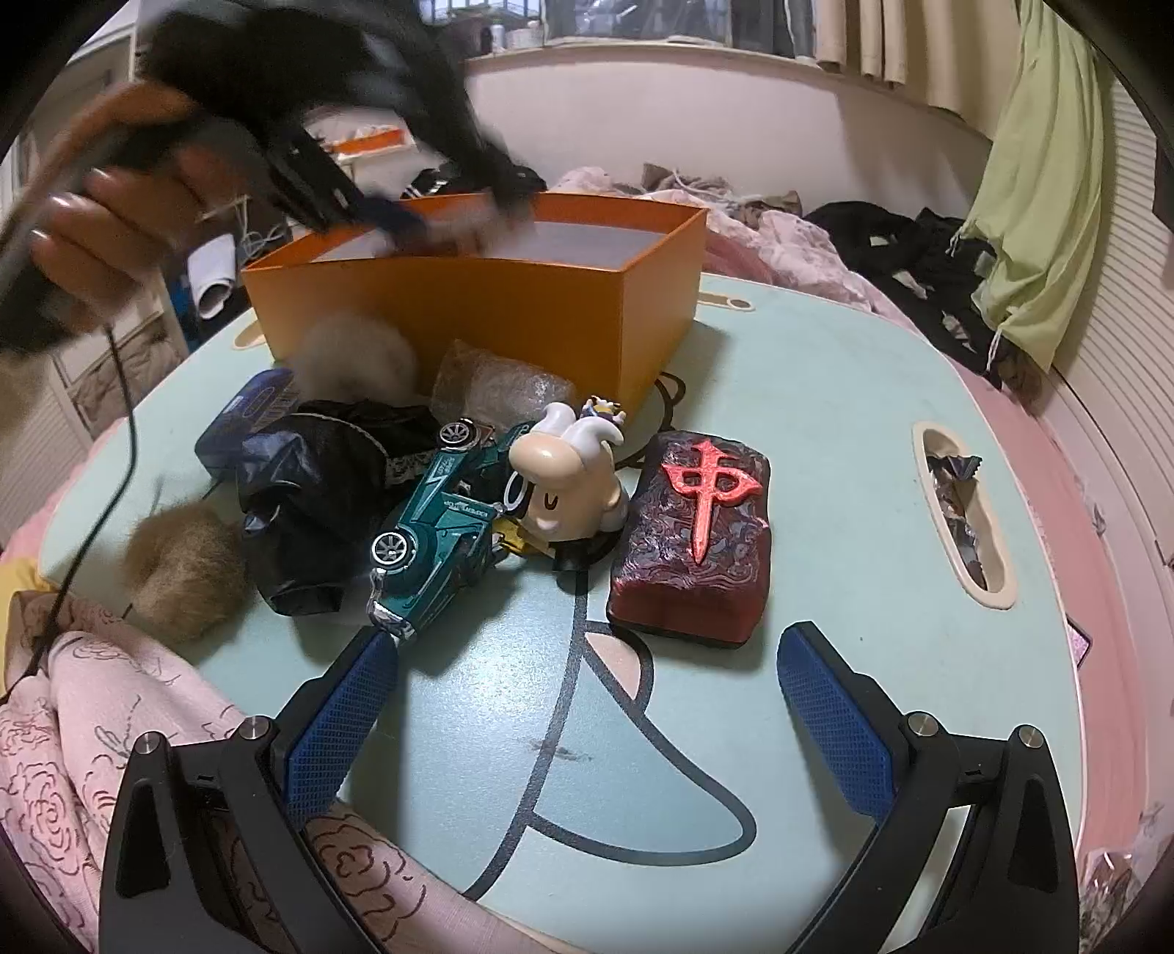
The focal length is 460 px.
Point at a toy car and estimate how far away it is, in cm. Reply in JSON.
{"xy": [438, 548], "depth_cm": 11.9}
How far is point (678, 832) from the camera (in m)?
0.079
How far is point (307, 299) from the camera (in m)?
0.180
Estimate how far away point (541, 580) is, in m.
0.131
